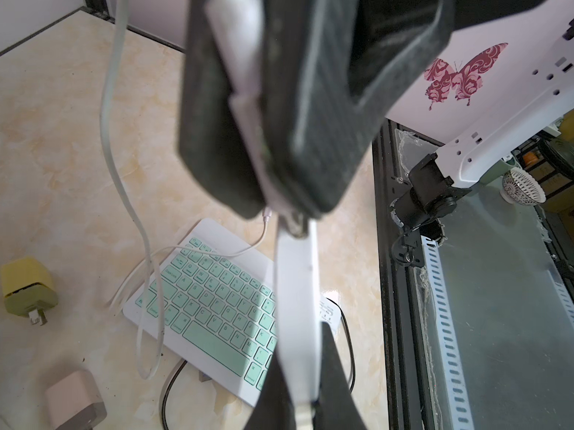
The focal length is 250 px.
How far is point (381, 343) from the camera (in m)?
0.374
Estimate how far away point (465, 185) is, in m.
0.367
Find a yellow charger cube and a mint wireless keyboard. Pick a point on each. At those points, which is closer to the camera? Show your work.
Yellow charger cube: at (26, 280), depth ≈ 24.3 cm
Mint wireless keyboard: at (218, 292), depth ≈ 32.6 cm
Depths: 24.3 < 32.6
Closer to the camera: yellow charger cube
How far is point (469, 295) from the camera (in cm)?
47.7
